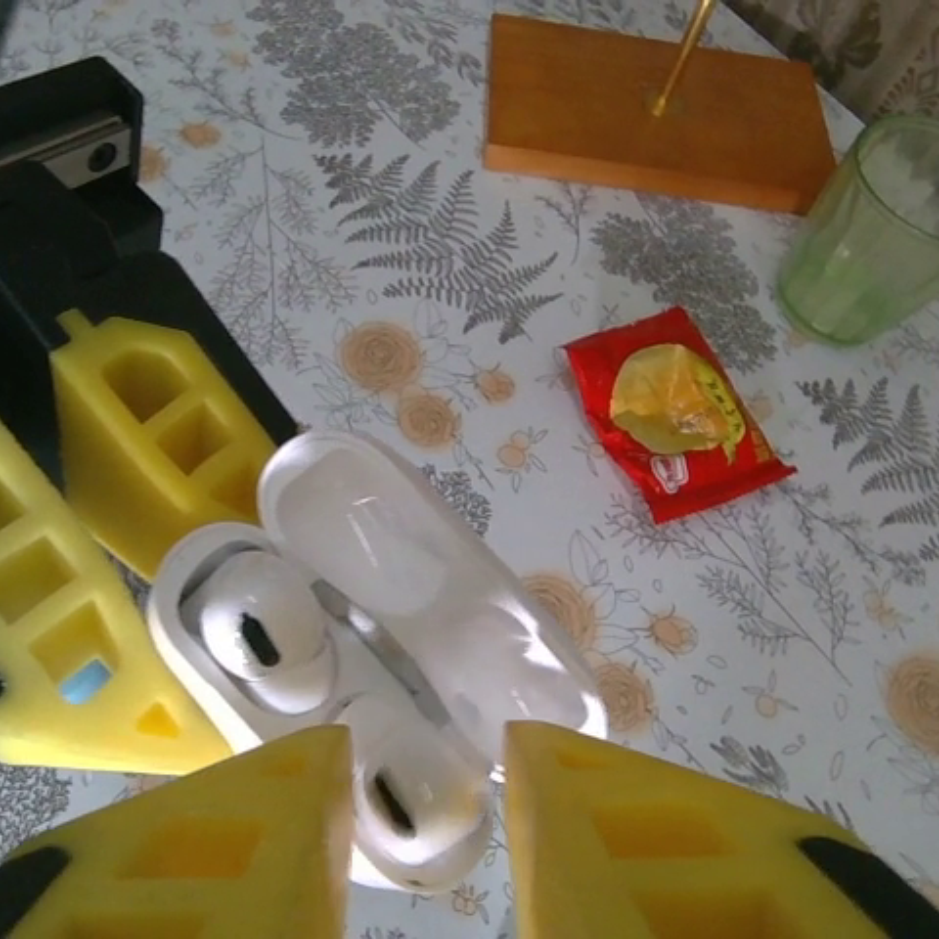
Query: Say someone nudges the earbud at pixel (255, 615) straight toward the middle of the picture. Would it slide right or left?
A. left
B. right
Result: B
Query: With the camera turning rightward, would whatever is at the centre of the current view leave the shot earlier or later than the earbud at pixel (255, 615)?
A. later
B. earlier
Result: A
